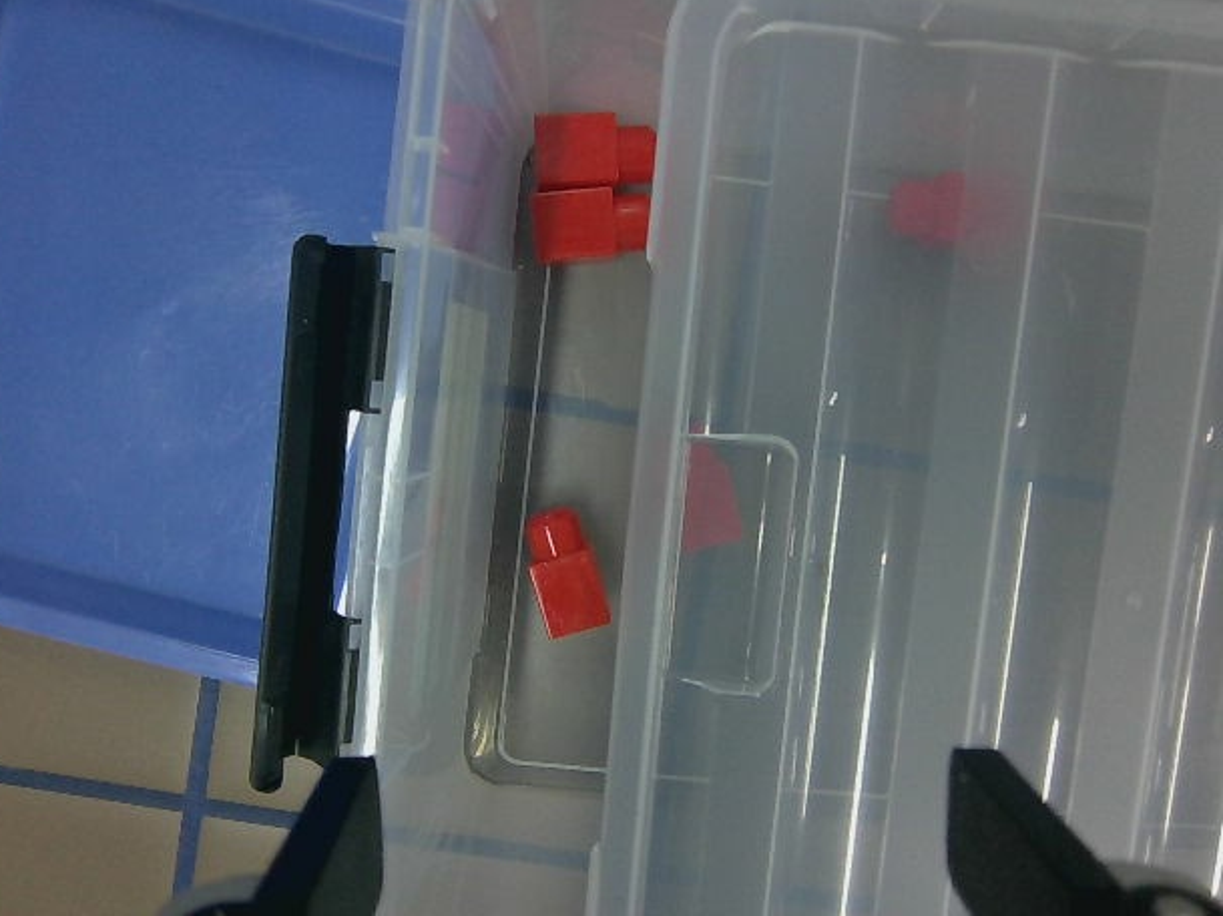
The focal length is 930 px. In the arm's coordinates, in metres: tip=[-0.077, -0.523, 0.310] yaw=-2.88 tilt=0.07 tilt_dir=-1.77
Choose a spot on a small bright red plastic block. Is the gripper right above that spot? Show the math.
Small bright red plastic block: at (569, 589)
Where the gripper would land: (598, 520)
Offset right in the picture ≈ -0.015 m
Offset up in the picture ≈ -0.027 m
Picture right, in the arm's axes = (cos(yaw), sin(yaw)) = (cos(-2.88), sin(-2.88)) = (-0.966, -0.259)
Picture up, in the arm's axes = (-sin(yaw), cos(yaw)) = (0.259, -0.966)
Move = offset right × picture right + offset up × picture up = -0.015 × (-0.966, -0.259) + (-0.027) × (0.259, -0.966) = (0.007, 0.030) m
Goal = tip + move = (-0.077, -0.523) + (0.007, 0.030) = (-0.070, -0.493) m
Distance to move = √(0.007² + 0.030²) = 0.031 m
Lined up (within 0.02 m)? 0.031 ≥ 0.02, so no
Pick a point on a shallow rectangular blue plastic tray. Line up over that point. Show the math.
Shallow rectangular blue plastic tray: at (159, 113)
Where the gripper would land: (598, 520)
Offset right in the picture ≈ -0.207 m
Offset up in the picture ≈ 0.202 m
Picture right, in the arm's axes = (cos(yaw), sin(yaw)) = (cos(-2.88), sin(-2.88)) = (-0.966, -0.259)
Picture up, in the arm's axes = (-sin(yaw), cos(yaw)) = (0.259, -0.966)
Move = offset right × picture right + offset up × picture up = -0.207 × (-0.966, -0.259) + 0.202 × (0.259, -0.966) = (0.252, -0.142) m
Goal = tip + move = (-0.077, -0.523) + (0.252, -0.142) = (0.175, -0.665) m
Distance to move = √(0.252² + (-0.142)²) = 0.289 m
Lined up before moving (within 0.02 m)? 0.289 ≥ 0.02, so no
